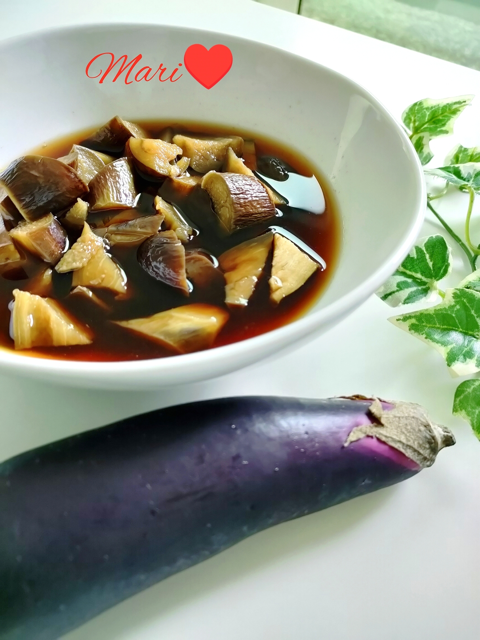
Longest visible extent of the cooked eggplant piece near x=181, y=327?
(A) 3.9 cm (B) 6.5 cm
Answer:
A
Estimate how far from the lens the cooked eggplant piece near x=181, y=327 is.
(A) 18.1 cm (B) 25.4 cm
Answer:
B
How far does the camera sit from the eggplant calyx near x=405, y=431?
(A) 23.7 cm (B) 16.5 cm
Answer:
A
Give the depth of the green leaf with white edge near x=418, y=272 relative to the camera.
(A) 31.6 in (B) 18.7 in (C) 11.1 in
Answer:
C
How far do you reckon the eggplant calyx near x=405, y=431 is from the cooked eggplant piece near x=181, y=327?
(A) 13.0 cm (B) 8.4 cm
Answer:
B
